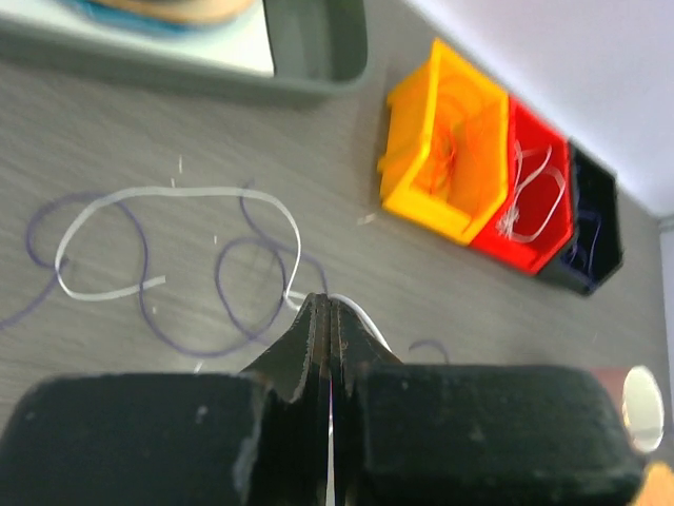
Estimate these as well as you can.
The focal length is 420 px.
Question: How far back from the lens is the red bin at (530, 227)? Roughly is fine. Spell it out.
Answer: Fifty-three centimetres

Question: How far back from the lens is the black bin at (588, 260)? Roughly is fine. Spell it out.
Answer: Fifty-seven centimetres

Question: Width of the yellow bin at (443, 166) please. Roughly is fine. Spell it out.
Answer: Seventeen centimetres

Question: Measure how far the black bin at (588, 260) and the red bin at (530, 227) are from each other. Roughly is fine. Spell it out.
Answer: Twelve centimetres

